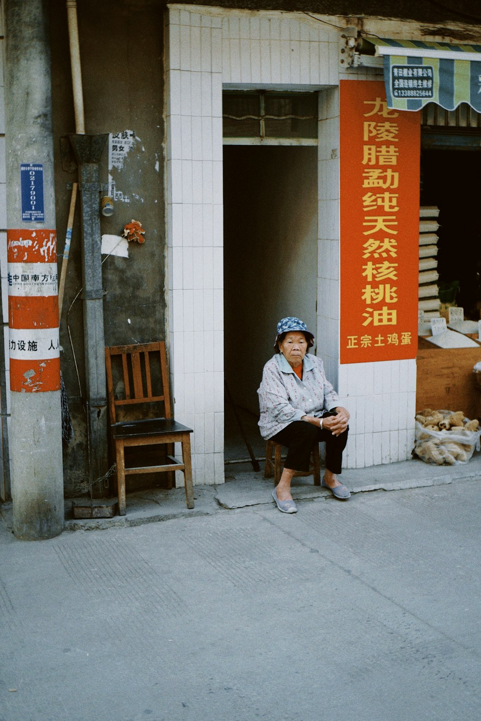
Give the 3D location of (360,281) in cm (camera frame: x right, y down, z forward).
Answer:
(97, -64, 665)

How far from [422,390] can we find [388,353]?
0.86 meters

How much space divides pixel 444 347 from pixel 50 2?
4.46 metres

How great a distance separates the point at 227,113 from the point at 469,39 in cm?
226

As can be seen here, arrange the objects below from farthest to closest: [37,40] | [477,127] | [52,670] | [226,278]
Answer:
[226,278] → [477,127] → [37,40] → [52,670]

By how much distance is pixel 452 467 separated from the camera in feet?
22.9

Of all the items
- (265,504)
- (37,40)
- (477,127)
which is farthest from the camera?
(477,127)

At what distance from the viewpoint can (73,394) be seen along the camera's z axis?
6.07 metres

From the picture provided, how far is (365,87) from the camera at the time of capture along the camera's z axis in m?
6.50

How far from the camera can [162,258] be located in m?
6.23

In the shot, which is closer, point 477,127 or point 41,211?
point 41,211

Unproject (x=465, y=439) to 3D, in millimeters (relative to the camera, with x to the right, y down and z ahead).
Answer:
(1947, 687, 7078)

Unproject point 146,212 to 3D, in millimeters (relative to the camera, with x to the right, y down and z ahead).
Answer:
(-702, -1106, 6133)

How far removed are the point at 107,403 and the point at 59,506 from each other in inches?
38.4

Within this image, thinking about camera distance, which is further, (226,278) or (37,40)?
(226,278)

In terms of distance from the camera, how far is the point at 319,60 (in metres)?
6.37

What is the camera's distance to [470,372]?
770cm

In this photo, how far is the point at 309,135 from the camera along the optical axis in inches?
264

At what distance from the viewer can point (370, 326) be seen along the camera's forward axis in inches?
266

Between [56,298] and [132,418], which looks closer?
[56,298]

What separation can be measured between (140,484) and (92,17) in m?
3.45

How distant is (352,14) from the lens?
6.45 metres

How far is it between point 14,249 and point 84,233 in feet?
2.50
